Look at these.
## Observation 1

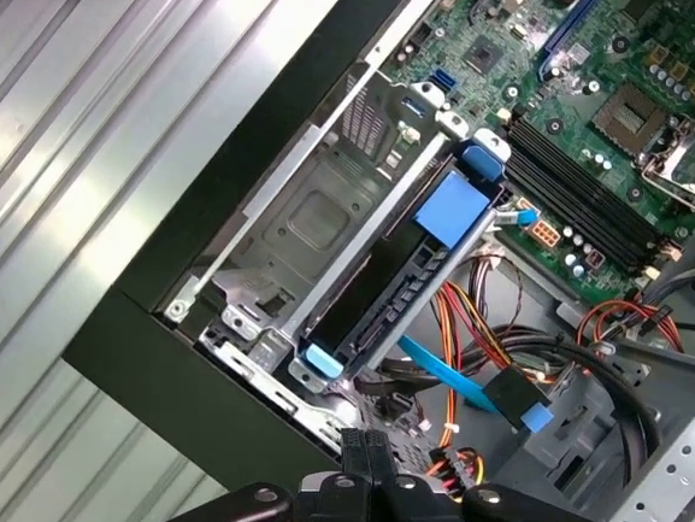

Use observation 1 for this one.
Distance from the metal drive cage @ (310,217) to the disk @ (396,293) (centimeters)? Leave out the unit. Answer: 16.4
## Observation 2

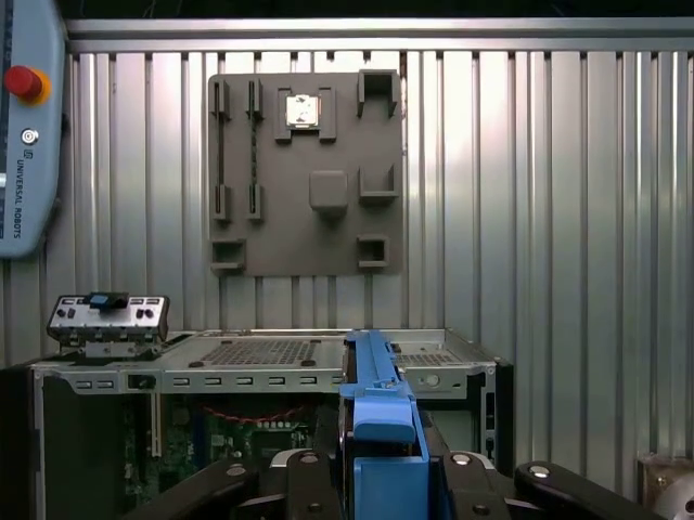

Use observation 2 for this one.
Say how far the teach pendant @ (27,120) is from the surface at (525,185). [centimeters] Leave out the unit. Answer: 52.0
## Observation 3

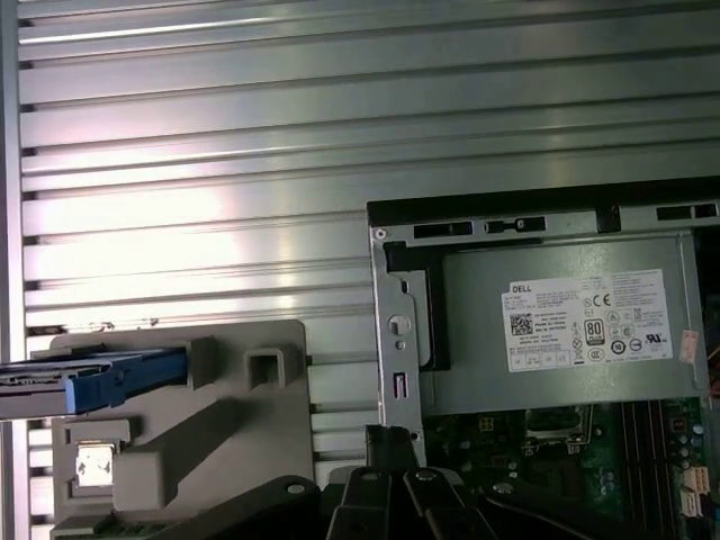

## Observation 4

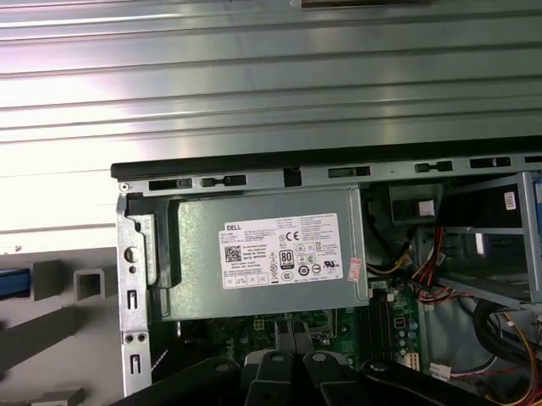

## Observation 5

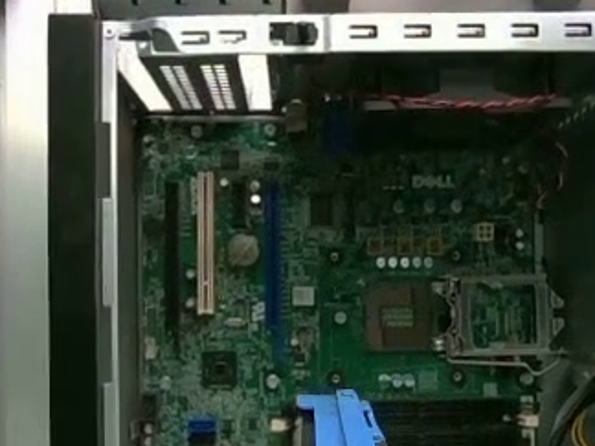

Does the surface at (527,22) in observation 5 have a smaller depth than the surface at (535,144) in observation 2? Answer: Yes.
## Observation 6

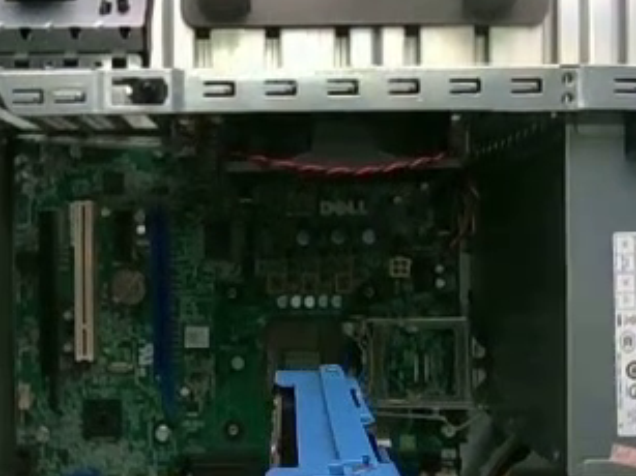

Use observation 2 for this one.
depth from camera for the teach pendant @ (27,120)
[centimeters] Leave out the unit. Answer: 42.7
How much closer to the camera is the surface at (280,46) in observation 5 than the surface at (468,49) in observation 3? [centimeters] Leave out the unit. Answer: 8.0
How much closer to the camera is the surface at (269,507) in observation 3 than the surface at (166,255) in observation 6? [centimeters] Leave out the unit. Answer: 34.3
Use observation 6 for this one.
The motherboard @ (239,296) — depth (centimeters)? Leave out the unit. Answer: 44.6
